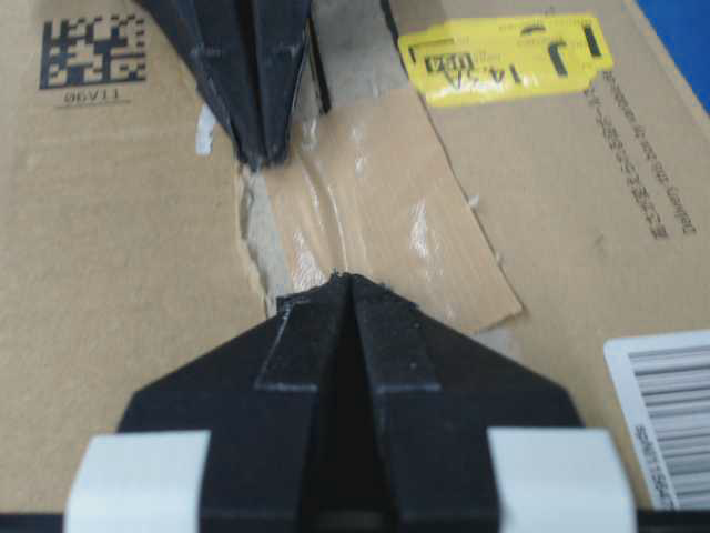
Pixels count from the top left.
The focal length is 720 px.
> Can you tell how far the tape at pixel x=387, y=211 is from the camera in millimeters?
180
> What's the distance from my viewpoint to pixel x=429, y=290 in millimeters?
170
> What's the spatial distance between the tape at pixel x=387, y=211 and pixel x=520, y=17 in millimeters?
85
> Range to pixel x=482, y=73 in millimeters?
206
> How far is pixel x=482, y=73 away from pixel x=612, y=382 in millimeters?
96
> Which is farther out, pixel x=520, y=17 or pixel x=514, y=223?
pixel x=520, y=17
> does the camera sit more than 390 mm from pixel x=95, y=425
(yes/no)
No
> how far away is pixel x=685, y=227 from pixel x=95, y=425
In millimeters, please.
149
